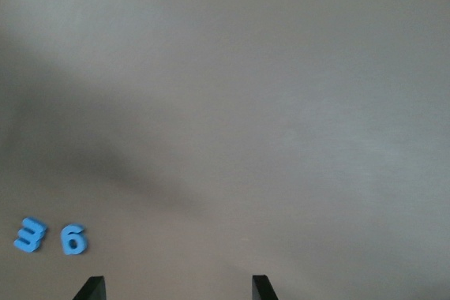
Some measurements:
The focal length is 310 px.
<question>How far does the small blue letter at [73, 239] lie from the point of view of this shot?</question>
<answer>33.2 centimeters</answer>
<question>If you want to line up with the small blue letter at [73, 239], is it a left or a right move?</question>
<answer>left</answer>
